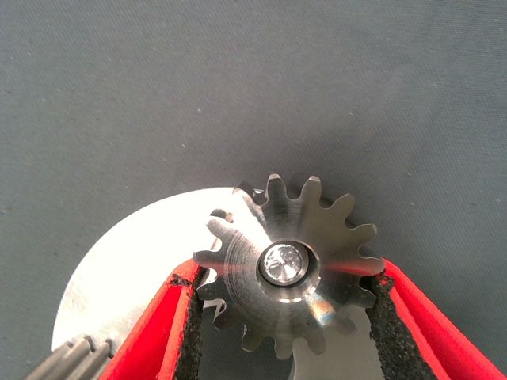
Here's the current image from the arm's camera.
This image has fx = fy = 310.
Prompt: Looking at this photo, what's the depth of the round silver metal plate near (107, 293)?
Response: 11 cm.

